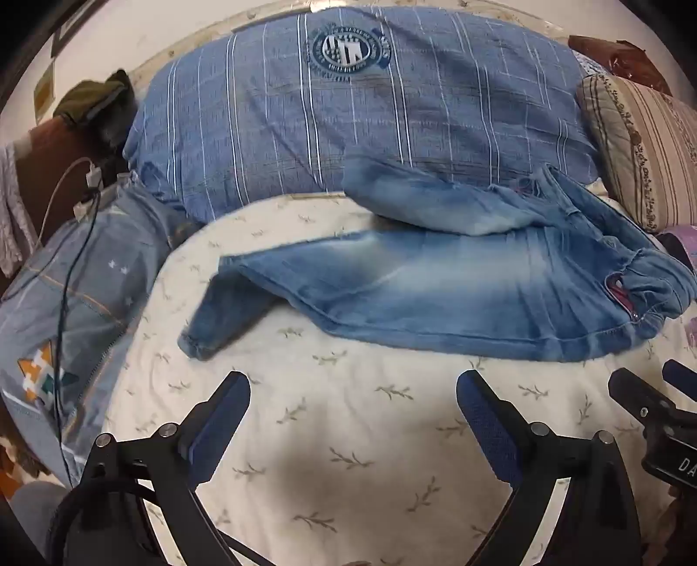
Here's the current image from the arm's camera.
Q1. The spot at pixel (316, 141) is how far from the camera (centimetres)? Just the number.
A1. 40.0

Q2. The spot at pixel (187, 191) is how far from the camera (centimetres)? Just the number.
A2. 47.5

Q3. The spot at pixel (384, 124) is how far from the camera (centimetres)? Just the number.
A3. 37.1

Q4. The spot at pixel (202, 136) is how far from the camera (centimetres)? Just the number.
A4. 44.4

Q5. The spot at pixel (291, 99) is how far from the camera (centimetres)? Just the number.
A5. 39.0

Q6. The spot at pixel (471, 452) is how far from the camera (centimetres)? Just the number.
A6. 13.3

Q7. camera to the spot at pixel (412, 109) distance pls
Measure in centimetres. Just the number.
A7. 35.3

Q8. From the spot at pixel (187, 191), how far is the spot at pixel (384, 124) (centimetres)? Just the number.
A8. 42.0

